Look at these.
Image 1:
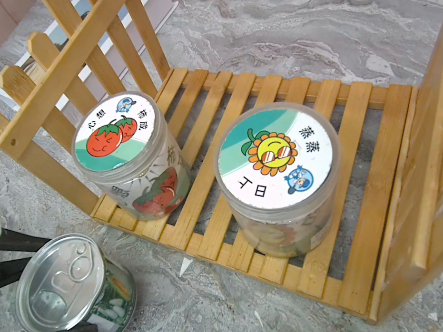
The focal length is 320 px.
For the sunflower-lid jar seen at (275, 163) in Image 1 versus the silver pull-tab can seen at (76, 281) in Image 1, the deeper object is the silver pull-tab can.
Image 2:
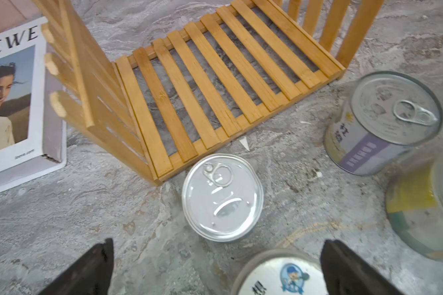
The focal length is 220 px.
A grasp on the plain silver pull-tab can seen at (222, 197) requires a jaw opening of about 3.0 inches.
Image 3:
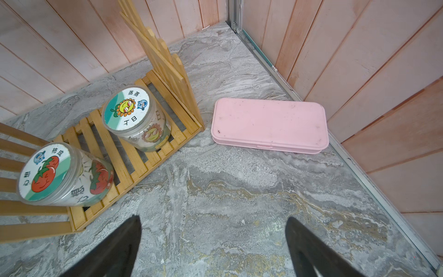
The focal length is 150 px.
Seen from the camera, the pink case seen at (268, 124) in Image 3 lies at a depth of 11.2 inches.
